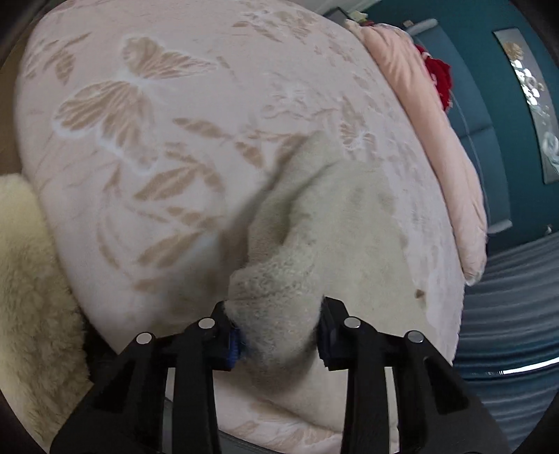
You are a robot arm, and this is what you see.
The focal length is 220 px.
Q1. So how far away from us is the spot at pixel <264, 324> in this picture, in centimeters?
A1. 8.0 cm.

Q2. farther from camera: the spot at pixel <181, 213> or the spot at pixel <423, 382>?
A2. The spot at pixel <181, 213>.

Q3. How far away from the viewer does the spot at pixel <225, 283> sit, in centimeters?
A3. 12.6 cm.

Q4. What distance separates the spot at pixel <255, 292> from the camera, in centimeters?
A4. 8.1 cm.

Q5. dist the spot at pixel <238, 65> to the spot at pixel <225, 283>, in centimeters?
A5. 19.8 cm.

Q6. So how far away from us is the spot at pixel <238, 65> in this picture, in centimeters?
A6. 16.5 cm.

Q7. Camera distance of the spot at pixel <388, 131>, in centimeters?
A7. 41.1 cm.

